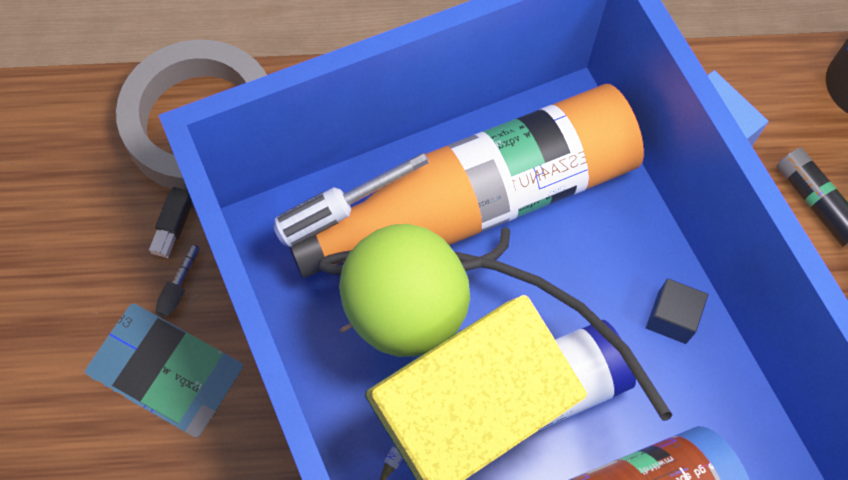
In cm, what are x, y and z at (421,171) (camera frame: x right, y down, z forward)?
(-0.2, -4.2, 65.2)

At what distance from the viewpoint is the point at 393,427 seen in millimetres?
534

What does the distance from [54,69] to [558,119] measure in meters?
0.358

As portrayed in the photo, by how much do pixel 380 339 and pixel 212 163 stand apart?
0.164m

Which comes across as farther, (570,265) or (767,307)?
(570,265)

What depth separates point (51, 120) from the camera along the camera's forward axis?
73.0cm

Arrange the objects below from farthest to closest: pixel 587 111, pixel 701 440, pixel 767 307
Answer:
pixel 587 111, pixel 767 307, pixel 701 440

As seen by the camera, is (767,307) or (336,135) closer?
(767,307)

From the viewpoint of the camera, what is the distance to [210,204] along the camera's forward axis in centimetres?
57.7

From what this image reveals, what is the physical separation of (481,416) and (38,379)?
29.7 cm

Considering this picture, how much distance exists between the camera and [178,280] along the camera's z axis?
677 mm

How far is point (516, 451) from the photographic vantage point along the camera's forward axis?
2.117ft

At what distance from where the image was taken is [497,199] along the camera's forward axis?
0.654 m

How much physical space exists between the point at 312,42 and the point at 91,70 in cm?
106.3

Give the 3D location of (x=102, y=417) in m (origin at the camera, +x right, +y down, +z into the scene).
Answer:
(-0.199, 0.110, 0.652)

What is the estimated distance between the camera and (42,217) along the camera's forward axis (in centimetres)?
70.2

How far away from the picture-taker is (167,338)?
671 millimetres
